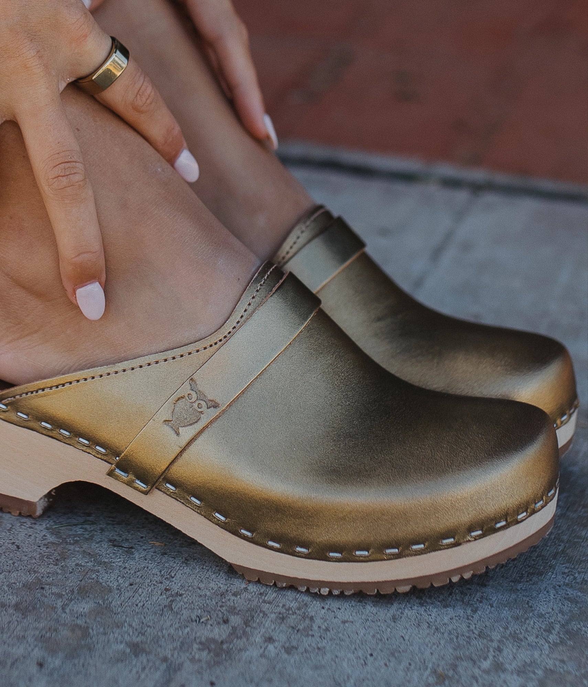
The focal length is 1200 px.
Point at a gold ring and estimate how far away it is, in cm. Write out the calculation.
Location: (106, 70)
Edge pixels: (86, 92), (126, 48)
Span in pixels = sqrt((126 - 86)^2 + (92 - 48)^2) = 59 px
Actual span: about 2.1 cm
Depth = focal length * actual span / span in pixels = 1200 * 2.1 / 59 = 42.7 cm
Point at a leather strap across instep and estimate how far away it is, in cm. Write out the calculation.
Location: (215, 384)
Edge pixels: (122, 481), (306, 288)
Span in pixels = sqrt((306 - 122)^2 + (481 - 288)^2) = 267 px
Actual span: about 9.5 cm
Depth = focal length * actual span / span in pixels = 1200 * 9.5 / 267 = 42.7 cm
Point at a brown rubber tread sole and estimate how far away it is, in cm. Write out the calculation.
Location: (396, 584)
Edge pixels: (245, 578), (548, 531)
Span in pixels = sqrt((548 - 245)^2 + (578 - 531)^2) = 307 px
Actual span: about 10.8 cm
Depth = focal length * actual span / span in pixels = 1200 * 10.8 / 307 = 42.2 cm
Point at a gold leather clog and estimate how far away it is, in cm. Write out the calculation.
Location: (426, 329)
Edge pixels: (282, 246), (577, 415)
Span in pixels = sqrt((577 - 282)^2 + (415 - 246)^2) = 340 px
Actual span: about 14.1 cm
Depth = focal length * actual span / span in pixels = 1200 * 14.1 / 340 = 49.8 cm
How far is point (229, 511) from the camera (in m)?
0.428
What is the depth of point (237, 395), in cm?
42.4
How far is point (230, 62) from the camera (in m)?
0.520
